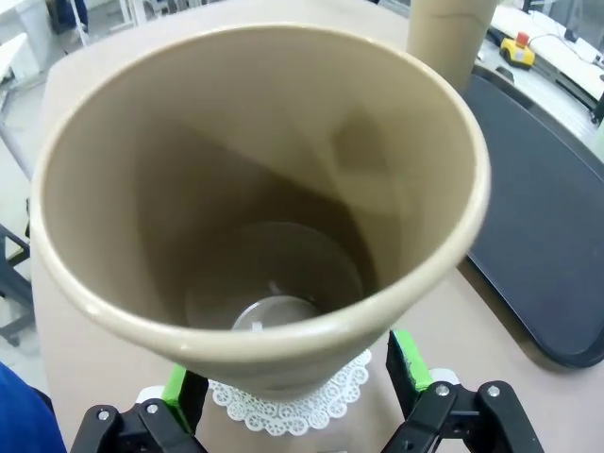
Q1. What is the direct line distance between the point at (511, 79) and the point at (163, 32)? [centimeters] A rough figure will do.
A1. 70 centimeters

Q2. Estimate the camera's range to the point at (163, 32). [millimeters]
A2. 458 millimeters

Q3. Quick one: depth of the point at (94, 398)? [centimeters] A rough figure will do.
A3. 16 centimeters

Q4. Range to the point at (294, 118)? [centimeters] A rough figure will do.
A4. 10 centimeters

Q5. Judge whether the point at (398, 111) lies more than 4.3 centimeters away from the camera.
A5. Yes

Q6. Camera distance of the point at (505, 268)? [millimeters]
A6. 213 millimeters

